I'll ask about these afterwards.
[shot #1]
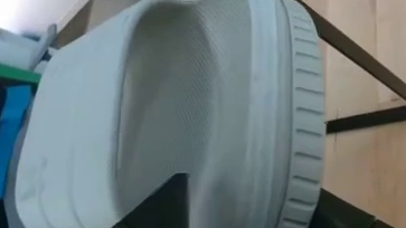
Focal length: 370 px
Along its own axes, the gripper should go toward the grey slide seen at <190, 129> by 0.7 in left and 0.4 in up.
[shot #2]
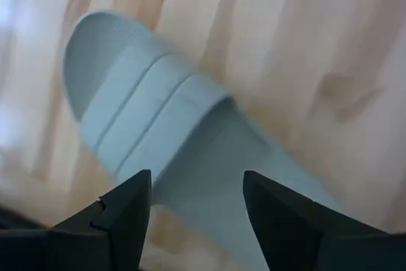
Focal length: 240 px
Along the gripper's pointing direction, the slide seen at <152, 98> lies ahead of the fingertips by 2.6 in.
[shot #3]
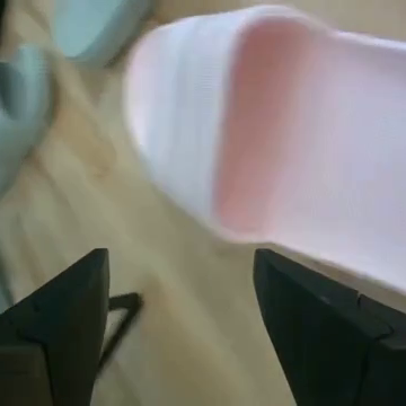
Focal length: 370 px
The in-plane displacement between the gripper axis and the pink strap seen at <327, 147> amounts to 2.7 in right and 0.7 in up.
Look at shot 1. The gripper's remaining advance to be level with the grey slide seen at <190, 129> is 1.0 in.
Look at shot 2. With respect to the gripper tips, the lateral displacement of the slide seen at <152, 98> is 1.0 in left.
